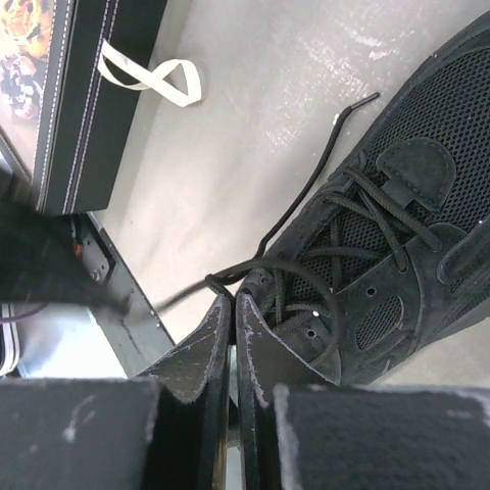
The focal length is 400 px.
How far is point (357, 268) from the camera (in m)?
0.165
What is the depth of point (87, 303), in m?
0.212
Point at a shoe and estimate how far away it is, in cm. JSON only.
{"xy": [441, 218], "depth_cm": 15.2}
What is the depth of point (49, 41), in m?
0.345
